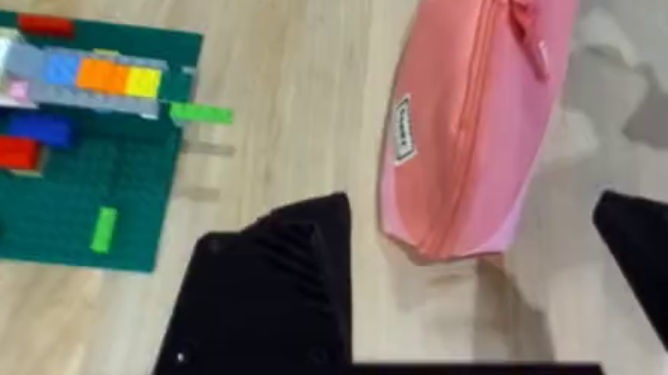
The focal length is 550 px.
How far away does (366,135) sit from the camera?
0.349m

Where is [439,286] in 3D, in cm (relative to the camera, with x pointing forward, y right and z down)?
(31.8, 6.1, 5.7)

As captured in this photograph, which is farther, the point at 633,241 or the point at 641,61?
the point at 641,61

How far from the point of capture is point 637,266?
0.193m

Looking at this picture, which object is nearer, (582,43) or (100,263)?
(100,263)

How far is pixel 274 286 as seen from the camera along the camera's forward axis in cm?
12.7

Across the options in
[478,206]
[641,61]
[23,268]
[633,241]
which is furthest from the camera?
[641,61]

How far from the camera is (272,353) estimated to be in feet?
0.356

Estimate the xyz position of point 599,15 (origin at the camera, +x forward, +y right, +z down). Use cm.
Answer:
(39.4, 19.4, -12.6)

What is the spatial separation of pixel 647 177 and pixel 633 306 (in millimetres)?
86

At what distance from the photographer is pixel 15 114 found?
313mm

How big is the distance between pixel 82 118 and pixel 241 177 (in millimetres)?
95

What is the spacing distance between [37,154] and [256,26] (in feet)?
0.517

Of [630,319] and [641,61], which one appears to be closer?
[630,319]

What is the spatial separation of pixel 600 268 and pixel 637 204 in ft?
0.465

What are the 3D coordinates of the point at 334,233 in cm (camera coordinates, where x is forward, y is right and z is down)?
(15.1, 0.0, 1.3)

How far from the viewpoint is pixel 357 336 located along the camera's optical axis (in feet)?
1.004

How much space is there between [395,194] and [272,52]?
0.436ft

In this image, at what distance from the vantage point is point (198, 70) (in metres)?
0.359

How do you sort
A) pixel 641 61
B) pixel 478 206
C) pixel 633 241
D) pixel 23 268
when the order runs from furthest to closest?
pixel 641 61 → pixel 23 268 → pixel 478 206 → pixel 633 241

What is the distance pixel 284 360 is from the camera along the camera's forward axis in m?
0.106

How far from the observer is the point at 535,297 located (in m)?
0.319

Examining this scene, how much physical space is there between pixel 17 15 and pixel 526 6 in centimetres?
31.7
